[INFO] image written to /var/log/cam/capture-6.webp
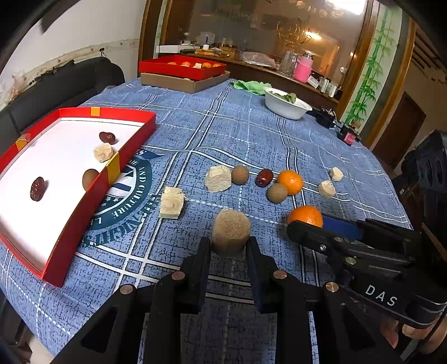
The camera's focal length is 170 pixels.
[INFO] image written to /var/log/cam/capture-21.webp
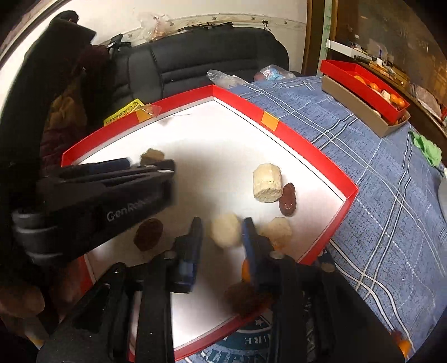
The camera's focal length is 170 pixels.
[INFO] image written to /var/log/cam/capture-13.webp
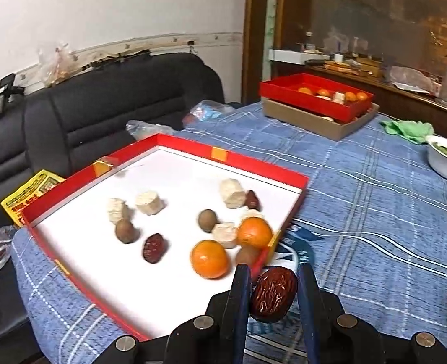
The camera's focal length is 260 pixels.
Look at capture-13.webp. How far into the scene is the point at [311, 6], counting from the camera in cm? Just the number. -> 115.4
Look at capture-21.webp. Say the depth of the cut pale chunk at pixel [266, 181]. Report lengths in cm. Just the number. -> 14.0
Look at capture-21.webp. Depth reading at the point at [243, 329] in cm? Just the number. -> 9.5
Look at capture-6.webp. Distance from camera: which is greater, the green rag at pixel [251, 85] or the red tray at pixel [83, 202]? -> green rag
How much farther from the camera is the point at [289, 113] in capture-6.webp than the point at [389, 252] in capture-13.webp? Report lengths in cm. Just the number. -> 15.7
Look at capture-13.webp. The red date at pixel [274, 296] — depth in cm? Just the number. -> 10.1
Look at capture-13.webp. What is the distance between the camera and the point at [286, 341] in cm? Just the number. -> 16.2
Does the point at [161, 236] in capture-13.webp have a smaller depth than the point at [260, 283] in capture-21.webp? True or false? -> false
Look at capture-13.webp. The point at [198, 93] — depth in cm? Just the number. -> 131.9
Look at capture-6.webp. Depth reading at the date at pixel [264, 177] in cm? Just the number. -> 19.5
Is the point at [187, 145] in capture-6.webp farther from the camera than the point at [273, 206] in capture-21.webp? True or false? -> true
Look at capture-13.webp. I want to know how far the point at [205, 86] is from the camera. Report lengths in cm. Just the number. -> 133.6
